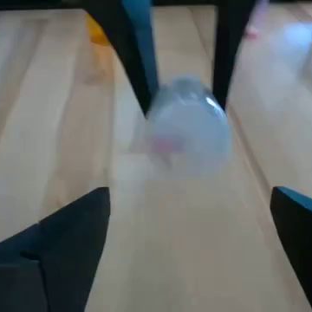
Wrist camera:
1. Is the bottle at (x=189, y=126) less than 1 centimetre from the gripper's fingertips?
no
